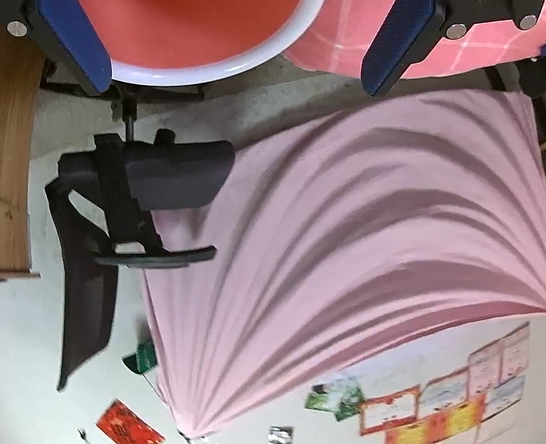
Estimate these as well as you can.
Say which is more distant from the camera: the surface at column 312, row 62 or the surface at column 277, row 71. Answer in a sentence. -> From the camera's viewpoint, the farther of the surface at column 312, row 62 and the surface at column 277, row 71 is the surface at column 277, row 71.
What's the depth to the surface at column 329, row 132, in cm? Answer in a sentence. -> From the lens, the surface at column 329, row 132 is about 108.1 centimetres away.
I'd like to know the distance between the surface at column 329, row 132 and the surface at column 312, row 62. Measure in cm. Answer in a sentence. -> The surface at column 329, row 132 and the surface at column 312, row 62 are 71.5 centimetres apart.
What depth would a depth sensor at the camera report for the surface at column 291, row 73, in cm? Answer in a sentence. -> In this image, the depth of the surface at column 291, row 73 is roughly 114.0 centimetres.
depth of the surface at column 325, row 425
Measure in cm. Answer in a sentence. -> The surface at column 325, row 425 is at a depth of 108.9 centimetres.
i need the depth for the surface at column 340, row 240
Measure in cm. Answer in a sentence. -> The depth of the surface at column 340, row 240 is 108.1 centimetres.
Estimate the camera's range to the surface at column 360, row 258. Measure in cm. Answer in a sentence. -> From the lens, the surface at column 360, row 258 is about 107.4 centimetres away.
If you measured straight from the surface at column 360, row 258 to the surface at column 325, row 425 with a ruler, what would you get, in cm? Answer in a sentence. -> The distance from the surface at column 360, row 258 to the surface at column 325, row 425 is 76.7 centimetres.
